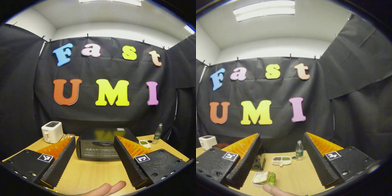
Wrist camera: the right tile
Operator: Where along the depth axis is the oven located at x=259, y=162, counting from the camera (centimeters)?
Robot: About 34.6 centimeters
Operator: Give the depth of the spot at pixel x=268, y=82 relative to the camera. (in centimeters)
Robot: About 93.6 centimeters
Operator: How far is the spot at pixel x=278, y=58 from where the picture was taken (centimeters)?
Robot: About 105.6 centimeters
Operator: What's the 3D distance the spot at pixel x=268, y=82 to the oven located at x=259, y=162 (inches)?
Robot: About 34.2 inches
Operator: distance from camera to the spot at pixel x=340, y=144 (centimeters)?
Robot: About 71.7 centimeters
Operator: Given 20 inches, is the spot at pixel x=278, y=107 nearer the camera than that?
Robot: No
